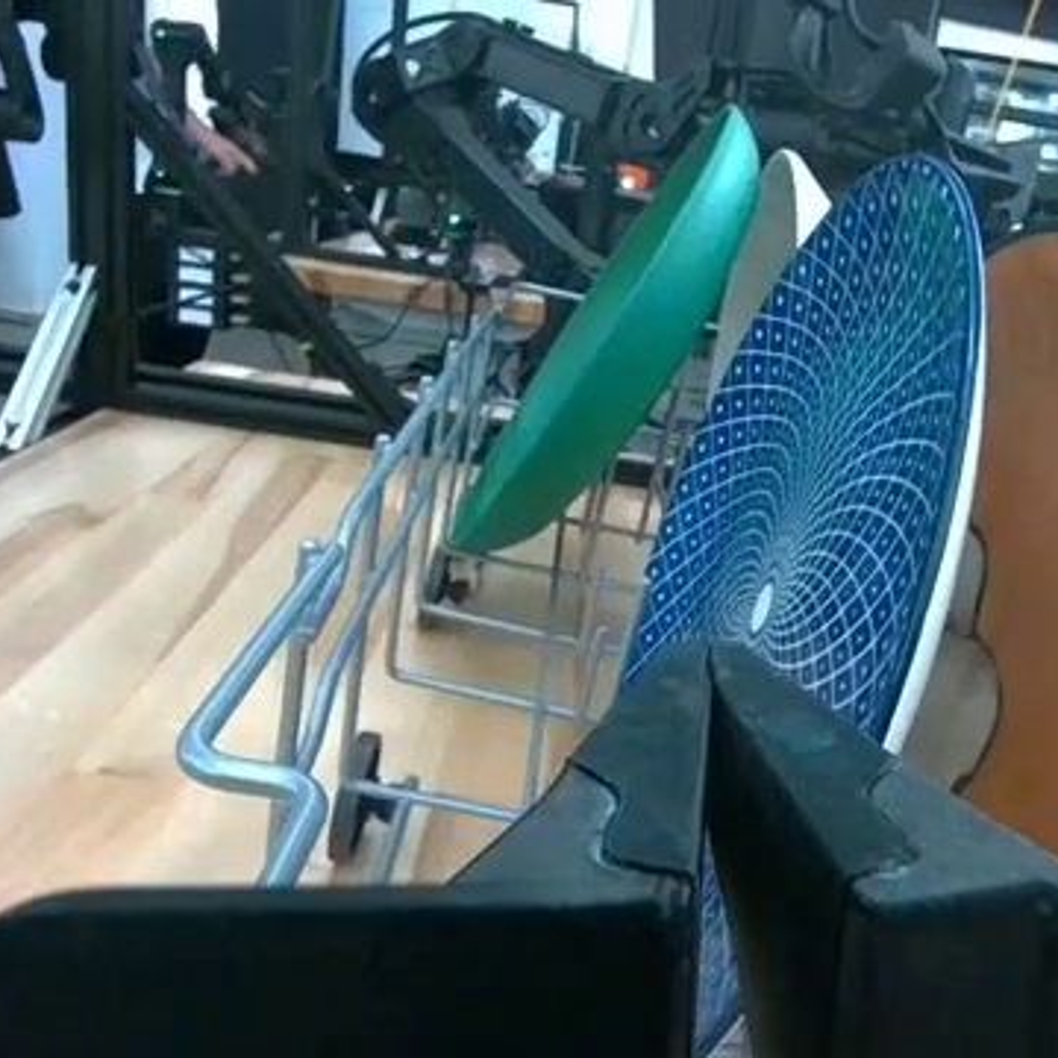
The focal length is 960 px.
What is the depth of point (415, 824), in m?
0.35
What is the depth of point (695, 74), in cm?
64.8
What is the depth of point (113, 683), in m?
0.40
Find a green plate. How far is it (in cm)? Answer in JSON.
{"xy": [653, 298], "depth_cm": 37.3}
